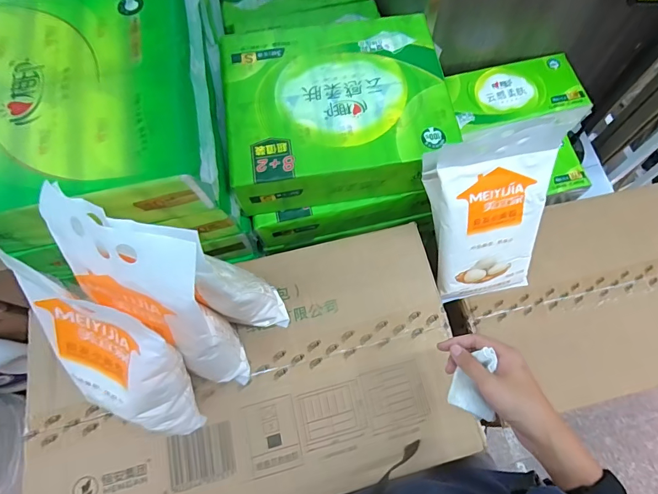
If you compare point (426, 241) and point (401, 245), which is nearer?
point (401, 245)

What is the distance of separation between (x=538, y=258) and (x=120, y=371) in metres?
0.677

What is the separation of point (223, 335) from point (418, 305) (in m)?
0.278

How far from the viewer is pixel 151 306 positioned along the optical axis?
0.435 metres

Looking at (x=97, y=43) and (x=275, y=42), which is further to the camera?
(x=275, y=42)

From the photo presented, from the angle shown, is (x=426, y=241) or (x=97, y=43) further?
(x=426, y=241)

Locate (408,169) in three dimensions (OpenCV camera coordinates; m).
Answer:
(0.116, -0.111, 0.583)

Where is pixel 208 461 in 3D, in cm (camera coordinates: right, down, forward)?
(-15.4, 28.1, 56.0)

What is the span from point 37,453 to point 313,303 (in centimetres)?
39.5

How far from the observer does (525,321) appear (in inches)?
28.03

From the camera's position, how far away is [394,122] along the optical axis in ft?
1.890

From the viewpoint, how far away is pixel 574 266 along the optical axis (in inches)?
28.86

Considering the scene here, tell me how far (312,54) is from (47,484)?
26.44 inches

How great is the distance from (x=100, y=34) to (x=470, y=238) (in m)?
0.561

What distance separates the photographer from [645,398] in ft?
4.074

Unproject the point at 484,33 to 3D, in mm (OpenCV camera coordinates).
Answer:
(293, -397, 742)

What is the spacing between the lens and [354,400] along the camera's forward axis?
0.574 meters

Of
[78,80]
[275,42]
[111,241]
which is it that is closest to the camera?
[111,241]

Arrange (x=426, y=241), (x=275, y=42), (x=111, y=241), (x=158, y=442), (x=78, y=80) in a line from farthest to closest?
(x=426, y=241) → (x=275, y=42) → (x=158, y=442) → (x=78, y=80) → (x=111, y=241)

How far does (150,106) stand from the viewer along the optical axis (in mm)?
487

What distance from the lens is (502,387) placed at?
15.66 inches

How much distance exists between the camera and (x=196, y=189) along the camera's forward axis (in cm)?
48.8

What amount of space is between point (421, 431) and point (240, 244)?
15.01 inches
